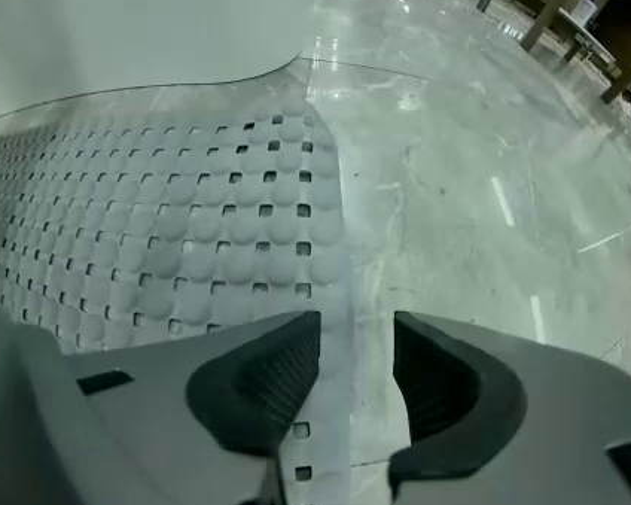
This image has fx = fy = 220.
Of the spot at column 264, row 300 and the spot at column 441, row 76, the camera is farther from the spot at column 441, row 76.
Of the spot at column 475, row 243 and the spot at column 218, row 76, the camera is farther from the spot at column 218, row 76.
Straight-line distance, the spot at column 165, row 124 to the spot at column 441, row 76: 0.366 metres.
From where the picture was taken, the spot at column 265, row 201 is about 0.164 metres away.
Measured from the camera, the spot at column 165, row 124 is 0.186 metres away.
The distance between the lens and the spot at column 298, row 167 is 0.173 metres.
